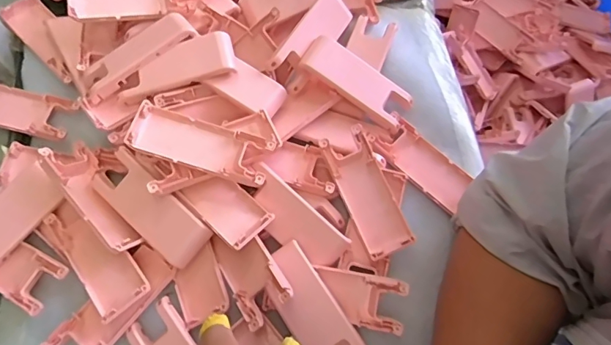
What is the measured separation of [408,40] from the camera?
1.459 feet

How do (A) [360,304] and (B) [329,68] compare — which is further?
(B) [329,68]

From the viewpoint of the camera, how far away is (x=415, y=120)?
0.415 meters

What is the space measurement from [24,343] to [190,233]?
0.140m

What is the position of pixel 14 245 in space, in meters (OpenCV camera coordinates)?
(-0.224, 0.056, 0.354)

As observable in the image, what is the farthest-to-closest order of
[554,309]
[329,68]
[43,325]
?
1. [329,68]
2. [43,325]
3. [554,309]

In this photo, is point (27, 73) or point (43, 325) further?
point (27, 73)

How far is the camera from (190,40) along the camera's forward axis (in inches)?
15.19

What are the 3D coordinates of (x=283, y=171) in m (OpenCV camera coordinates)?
(-0.018, -0.001, 0.386)

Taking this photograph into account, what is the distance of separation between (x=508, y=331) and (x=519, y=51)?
0.459 metres

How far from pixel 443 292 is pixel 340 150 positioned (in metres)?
0.139

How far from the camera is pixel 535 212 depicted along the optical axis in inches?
11.25

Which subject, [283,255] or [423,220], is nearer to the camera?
[283,255]

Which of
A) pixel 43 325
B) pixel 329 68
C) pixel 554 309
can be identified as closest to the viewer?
pixel 554 309

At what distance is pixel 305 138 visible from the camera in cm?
39.5

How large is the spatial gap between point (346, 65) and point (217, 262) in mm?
198

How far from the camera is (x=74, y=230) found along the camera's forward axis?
0.359 m

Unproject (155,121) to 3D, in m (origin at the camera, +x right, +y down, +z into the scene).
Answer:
(-0.113, -0.038, 0.347)

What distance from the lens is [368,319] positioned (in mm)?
343

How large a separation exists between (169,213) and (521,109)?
19.07 inches

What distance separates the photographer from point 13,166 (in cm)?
38.1

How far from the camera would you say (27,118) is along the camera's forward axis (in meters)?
0.398

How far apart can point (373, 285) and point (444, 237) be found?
0.079 meters
